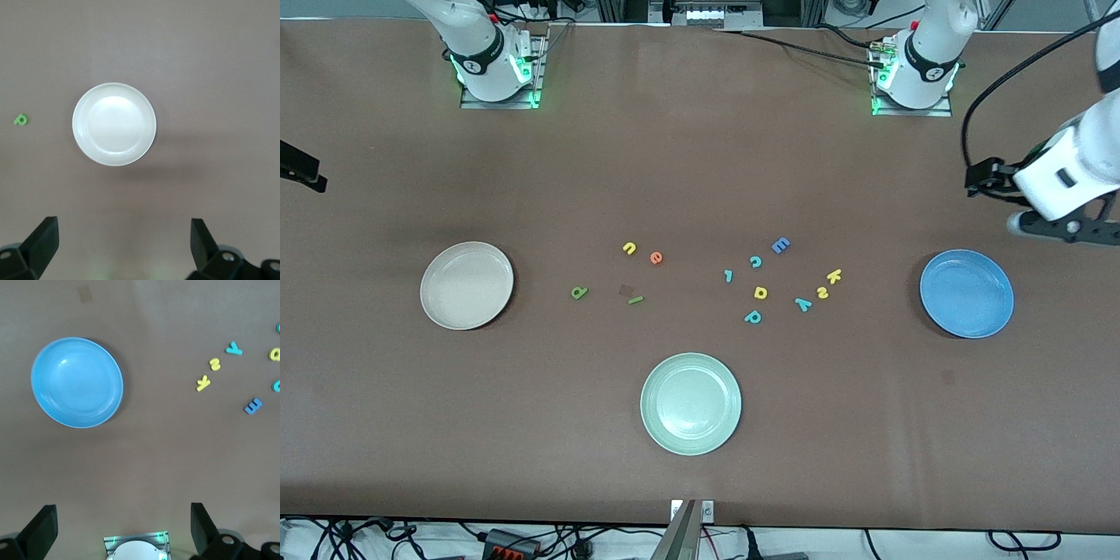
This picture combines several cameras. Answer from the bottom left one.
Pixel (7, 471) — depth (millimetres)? 588 millimetres.
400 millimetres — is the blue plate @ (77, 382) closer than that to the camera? Nope.
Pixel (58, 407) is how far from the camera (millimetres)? 519 millimetres.
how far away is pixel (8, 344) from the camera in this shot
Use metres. 0.480 metres.
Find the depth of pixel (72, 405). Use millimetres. 521 millimetres.
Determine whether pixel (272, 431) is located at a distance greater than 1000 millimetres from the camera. Nope.
